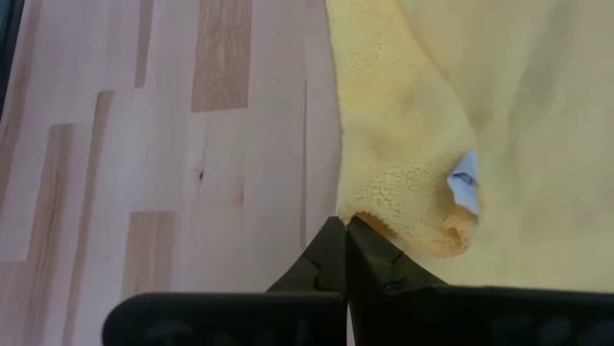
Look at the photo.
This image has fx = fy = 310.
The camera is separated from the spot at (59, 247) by 9.2 inches.
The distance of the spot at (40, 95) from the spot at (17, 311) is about 6.9 inches.
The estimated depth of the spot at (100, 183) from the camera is 9.4 inches.
